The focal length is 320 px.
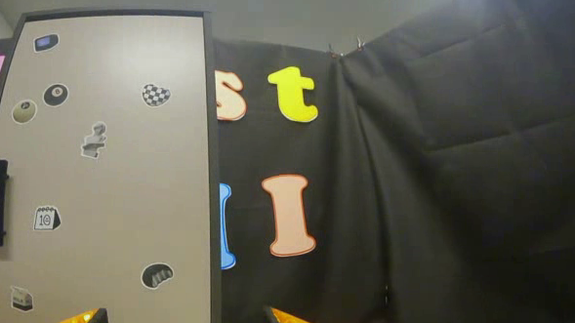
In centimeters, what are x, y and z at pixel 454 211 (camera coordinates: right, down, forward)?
(45.7, 13.2, 73.6)

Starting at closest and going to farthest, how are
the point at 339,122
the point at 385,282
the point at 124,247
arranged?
the point at 124,247 → the point at 385,282 → the point at 339,122

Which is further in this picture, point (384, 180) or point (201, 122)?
point (384, 180)

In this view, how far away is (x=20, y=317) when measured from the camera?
0.891ft

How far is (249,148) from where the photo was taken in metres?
1.084

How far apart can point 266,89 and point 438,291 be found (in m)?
0.964

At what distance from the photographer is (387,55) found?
3.301 ft

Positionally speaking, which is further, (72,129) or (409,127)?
(409,127)

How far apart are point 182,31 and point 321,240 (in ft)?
2.695

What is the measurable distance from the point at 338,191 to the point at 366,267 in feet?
0.950

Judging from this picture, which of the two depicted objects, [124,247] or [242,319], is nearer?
[124,247]

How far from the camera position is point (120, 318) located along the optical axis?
0.338 m

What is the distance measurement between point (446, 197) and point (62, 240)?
86.0 centimetres

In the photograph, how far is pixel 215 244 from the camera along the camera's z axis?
0.417 meters

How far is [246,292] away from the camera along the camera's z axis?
96.9cm

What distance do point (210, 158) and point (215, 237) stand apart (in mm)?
132

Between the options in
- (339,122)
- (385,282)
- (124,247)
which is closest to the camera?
(124,247)

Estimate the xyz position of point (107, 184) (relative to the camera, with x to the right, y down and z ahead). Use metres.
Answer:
(-0.251, 0.036, 0.382)

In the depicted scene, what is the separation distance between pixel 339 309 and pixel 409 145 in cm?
59.9

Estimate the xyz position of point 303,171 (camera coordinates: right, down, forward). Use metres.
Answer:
(0.056, 0.038, 1.093)

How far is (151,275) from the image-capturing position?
373 mm

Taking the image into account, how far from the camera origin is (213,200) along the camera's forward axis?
1.422 feet

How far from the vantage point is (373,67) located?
3.437 ft
